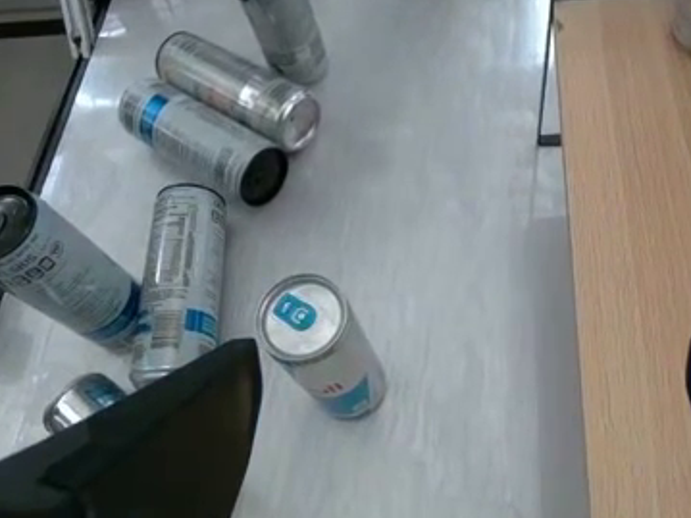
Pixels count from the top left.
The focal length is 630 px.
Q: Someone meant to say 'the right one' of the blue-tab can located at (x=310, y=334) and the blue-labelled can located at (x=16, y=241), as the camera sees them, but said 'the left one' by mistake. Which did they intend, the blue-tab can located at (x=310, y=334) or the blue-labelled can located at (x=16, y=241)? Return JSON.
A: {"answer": "the blue-tab can"}
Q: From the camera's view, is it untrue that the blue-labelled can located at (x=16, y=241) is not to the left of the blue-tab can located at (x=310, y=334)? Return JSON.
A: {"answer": "yes"}
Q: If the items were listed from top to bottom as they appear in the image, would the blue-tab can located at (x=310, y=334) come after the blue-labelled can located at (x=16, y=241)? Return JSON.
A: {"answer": "yes"}
